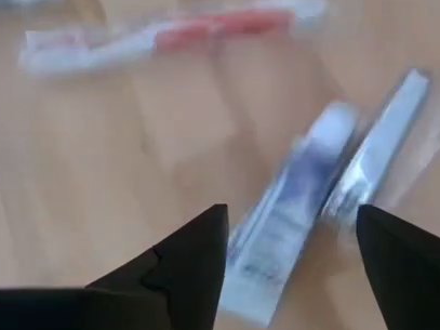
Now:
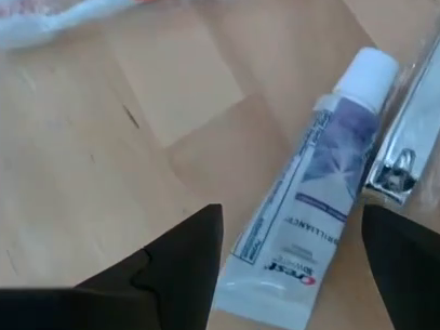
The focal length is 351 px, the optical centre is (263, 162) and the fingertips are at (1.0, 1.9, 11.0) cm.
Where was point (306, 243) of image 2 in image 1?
[276, 250]
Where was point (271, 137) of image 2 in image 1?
[254, 167]
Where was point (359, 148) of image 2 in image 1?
[322, 180]
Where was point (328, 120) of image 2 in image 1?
[300, 156]
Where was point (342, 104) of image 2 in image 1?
[311, 144]
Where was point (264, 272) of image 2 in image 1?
[241, 272]
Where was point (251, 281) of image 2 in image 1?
[230, 278]
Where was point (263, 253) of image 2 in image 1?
[242, 257]
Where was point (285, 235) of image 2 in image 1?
[261, 243]
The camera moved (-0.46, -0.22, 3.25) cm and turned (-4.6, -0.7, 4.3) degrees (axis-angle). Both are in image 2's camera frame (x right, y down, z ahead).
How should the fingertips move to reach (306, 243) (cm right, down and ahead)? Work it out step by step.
Same point in image 1: (276, 250)
Lens distortion: small
Without the rotation = (276, 250) rotated by (4.6, 0.7, -4.3) degrees = (285, 219)
Disparity in y = 219 - 243 = -24 px
Pixels from centre = 219 - 162 = 57 px
Depth = (focal length * move down - pixels from centre * move ahead) / disparity = (351 * (-0.22) - 57 * 3.25) / (-24) = (-77.22 - 185.25) / (-24) = -262.47 / (-24) = 10.9 cm
Right of the camera = (x - centre x) * depth / focal length = (306 - 263) * 10.9 / 351 = 1.3 cm
Down from the camera = (y - centre y) * depth / focal length = (243 - 162) * 10.9 / 351 = 2.5 cm
From the fingertips = (right, down, depth) - fingertips = (1.3, 2.5, 10.9) - (1.0, 1.9, 11.0) = (0.3, 0.6, -0.1) cm
Would closing now pinch that exact spot? yes
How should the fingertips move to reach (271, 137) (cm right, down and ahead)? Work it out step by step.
Same point in image 1: (254, 167)
Lens distortion: small, but the point shifts too little to triangulate reliably
Depth ≈ 13.5 cm
Right of the camera = (x - centre x) * depth / focal length = (271 - 263) * 13.5 / 351 = 0.3 cm
Down from the camera = (y - centre y) * depth / focal length = (137 - 162) * 13.5 / 351 = -1.0 cm
From the fingertips = (right, down, depth) - fingertips = (0.3, -1.0, 13.5) - (1.0, 1.9, 11.0) = (-0.7, -2.9, 2.5) cm
Would closing now pinch that exact spot? no
